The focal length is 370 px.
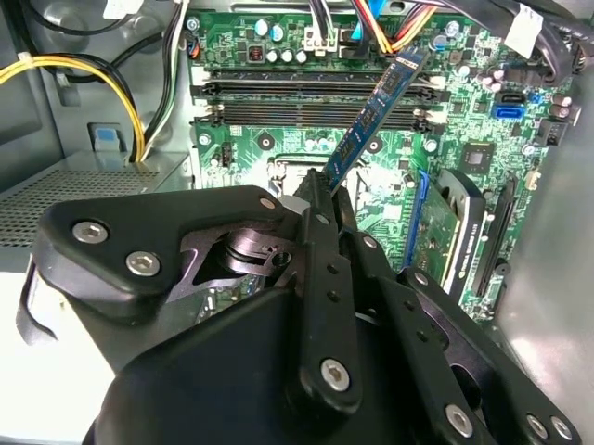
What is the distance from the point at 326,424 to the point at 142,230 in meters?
0.05

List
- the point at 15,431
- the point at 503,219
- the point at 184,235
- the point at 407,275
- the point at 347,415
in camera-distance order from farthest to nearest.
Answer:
the point at 503,219 → the point at 15,431 → the point at 407,275 → the point at 184,235 → the point at 347,415

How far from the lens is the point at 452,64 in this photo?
0.23 meters

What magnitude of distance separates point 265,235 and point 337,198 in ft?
0.19

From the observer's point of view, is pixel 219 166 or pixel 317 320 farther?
pixel 219 166

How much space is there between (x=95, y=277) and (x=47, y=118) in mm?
256

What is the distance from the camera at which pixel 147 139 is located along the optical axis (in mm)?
249

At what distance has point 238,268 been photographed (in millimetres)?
118

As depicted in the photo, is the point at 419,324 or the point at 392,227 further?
the point at 392,227

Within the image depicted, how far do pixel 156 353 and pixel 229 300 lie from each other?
275 mm

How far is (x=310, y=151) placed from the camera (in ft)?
0.85

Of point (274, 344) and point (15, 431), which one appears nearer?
point (274, 344)

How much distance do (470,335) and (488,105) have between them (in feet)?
0.62

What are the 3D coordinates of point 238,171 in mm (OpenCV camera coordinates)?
(-42, -36, 270)

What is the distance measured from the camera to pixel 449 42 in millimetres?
221

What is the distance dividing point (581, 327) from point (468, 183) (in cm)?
11.2

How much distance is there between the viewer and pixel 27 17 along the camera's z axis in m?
0.23

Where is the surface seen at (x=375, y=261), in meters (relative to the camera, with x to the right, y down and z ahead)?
(0.026, 0.014, 0.122)

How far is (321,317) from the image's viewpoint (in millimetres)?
80

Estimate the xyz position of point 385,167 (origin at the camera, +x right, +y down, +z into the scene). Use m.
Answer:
(0.064, -0.037, 0.262)

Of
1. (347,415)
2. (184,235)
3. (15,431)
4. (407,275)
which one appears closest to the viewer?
(347,415)

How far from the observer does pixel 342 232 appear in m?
0.14

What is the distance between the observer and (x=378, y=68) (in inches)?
9.08
